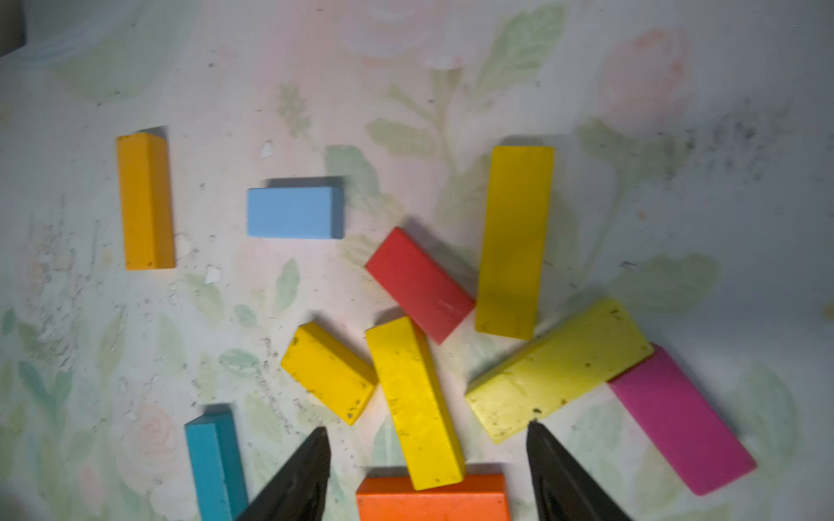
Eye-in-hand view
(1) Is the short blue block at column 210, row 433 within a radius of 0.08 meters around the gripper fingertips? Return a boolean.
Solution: False
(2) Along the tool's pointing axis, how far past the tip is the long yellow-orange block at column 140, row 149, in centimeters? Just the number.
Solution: 15.6
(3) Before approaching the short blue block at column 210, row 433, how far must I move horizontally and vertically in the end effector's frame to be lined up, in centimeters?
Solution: left 14.8, then down 10.1
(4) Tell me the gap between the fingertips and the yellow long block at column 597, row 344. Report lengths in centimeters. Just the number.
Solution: 9.9
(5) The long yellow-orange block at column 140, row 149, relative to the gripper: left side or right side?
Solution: left
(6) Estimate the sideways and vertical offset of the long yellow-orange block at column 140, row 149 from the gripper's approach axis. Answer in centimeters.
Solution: left 19.9, then up 6.5
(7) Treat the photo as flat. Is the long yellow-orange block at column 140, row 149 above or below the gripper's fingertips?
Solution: Above
